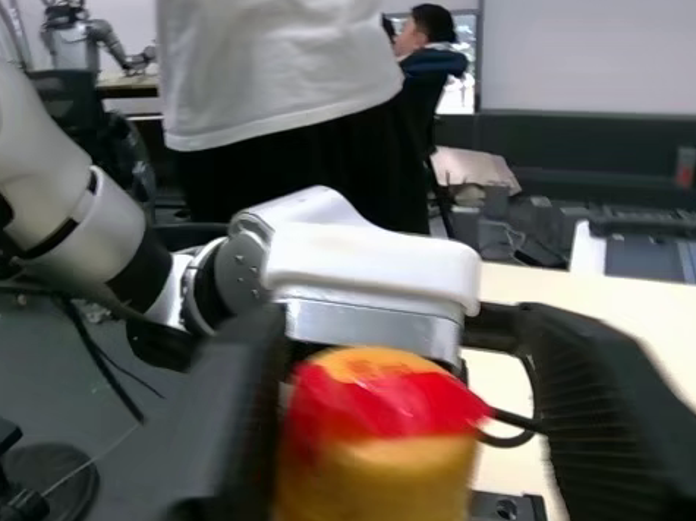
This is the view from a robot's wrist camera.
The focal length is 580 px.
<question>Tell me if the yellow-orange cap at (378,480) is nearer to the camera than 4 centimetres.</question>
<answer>no</answer>
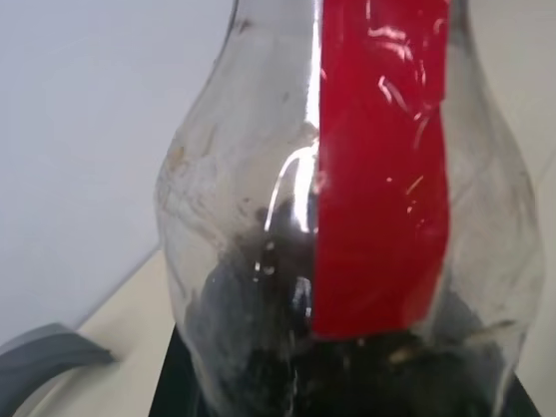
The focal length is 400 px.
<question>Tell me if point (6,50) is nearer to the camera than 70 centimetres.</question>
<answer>yes</answer>
